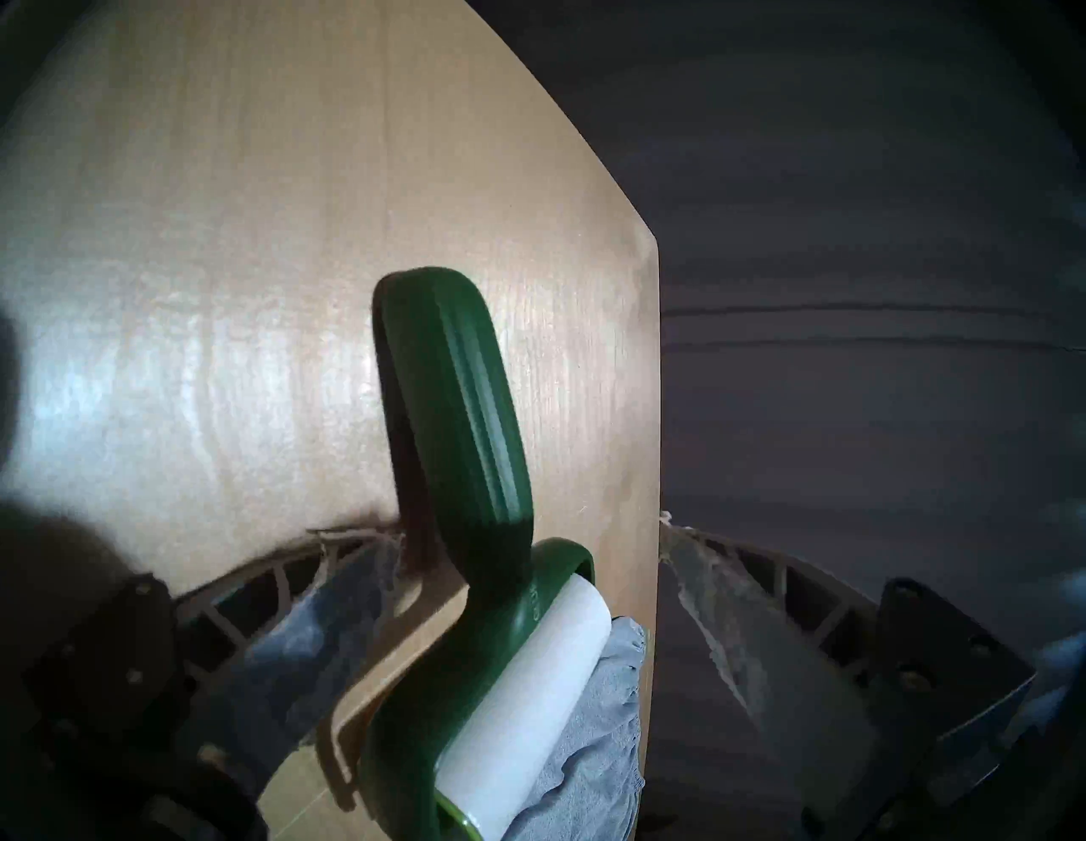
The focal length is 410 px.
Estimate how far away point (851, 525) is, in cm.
95.3
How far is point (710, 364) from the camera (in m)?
1.04
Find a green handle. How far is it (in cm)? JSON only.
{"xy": [431, 310], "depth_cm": 10.4}
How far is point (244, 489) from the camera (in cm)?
8.0
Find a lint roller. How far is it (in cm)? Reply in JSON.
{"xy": [458, 743], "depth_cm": 9.7}
